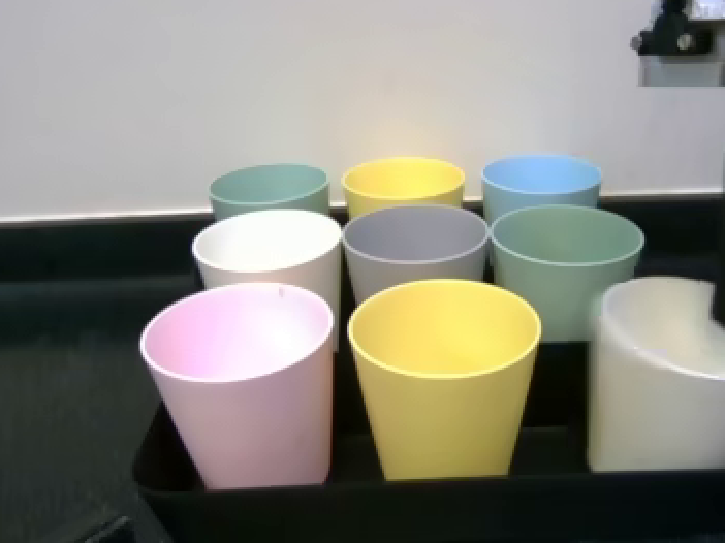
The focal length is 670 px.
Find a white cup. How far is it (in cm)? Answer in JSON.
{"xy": [680, 389], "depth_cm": 24.2}
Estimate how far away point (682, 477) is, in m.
0.258
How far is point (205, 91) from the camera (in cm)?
47.1
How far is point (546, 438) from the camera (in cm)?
34.5
